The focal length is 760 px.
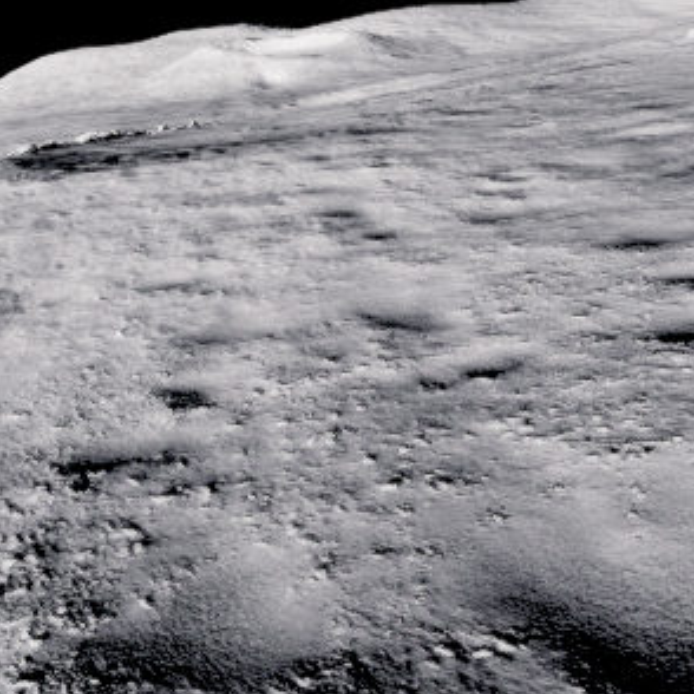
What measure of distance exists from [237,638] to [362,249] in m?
6.20

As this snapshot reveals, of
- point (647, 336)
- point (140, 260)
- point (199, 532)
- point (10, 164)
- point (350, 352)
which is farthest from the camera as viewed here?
point (10, 164)

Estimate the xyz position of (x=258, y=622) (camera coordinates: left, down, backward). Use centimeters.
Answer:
(39, 111, -335)

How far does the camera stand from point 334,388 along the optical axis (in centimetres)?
573

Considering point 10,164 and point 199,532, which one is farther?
point 10,164

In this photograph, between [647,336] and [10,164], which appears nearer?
[647,336]

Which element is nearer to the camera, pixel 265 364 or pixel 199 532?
pixel 199 532

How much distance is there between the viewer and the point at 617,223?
26.6 feet

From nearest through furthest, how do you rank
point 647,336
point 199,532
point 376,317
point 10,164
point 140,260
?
point 199,532, point 647,336, point 376,317, point 140,260, point 10,164

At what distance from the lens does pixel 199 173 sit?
14555 millimetres

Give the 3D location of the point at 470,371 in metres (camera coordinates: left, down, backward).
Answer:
(-0.85, 0.13, -5.59)

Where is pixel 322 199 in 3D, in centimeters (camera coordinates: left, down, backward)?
(41, -227, -1125)

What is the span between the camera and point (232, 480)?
4.59m

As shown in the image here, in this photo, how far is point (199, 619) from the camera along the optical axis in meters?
3.42

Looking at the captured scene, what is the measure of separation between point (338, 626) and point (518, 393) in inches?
90.6

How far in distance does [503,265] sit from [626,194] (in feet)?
8.94

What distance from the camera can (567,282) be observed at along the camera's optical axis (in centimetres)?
678

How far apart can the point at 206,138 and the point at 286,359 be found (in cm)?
2060

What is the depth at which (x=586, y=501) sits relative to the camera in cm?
382

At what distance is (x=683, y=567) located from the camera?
328cm

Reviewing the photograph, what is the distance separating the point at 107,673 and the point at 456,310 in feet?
14.2

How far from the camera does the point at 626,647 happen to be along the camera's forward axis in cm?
295

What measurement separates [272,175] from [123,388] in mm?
7733
